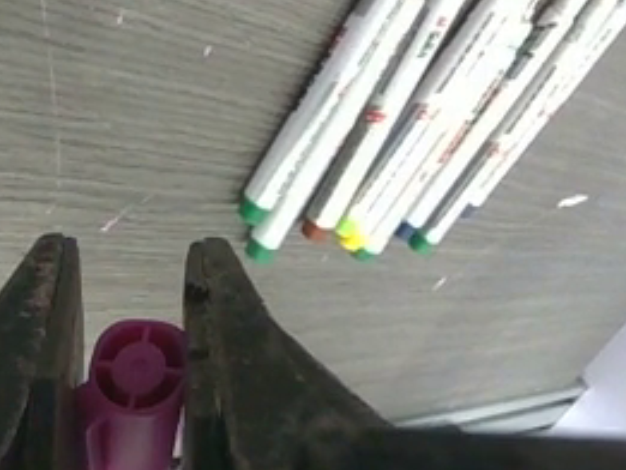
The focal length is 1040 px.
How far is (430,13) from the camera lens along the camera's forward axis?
1.018 ft

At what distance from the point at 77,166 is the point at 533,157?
255 mm

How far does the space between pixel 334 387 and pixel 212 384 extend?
0.010 m

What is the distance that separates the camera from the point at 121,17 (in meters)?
0.232

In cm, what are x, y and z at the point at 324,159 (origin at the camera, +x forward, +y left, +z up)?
(32.0, -0.3, 2.3)

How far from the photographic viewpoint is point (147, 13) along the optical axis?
0.777 ft

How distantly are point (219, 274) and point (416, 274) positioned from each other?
1.142 ft

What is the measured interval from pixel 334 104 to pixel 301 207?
0.134 feet

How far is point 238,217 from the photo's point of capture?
330 millimetres

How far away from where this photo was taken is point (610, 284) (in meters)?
0.696

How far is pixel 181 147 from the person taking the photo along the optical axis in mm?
282

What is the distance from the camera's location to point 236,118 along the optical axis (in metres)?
0.291

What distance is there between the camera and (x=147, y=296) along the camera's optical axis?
4.41 inches

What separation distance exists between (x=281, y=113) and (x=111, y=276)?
191 millimetres

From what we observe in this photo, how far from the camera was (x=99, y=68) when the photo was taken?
0.239 metres

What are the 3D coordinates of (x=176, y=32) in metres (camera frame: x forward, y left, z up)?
(0.249, 0.033, 0.049)

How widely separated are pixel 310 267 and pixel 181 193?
0.101 m

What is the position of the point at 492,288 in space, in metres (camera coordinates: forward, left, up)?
(0.545, -0.087, -0.026)
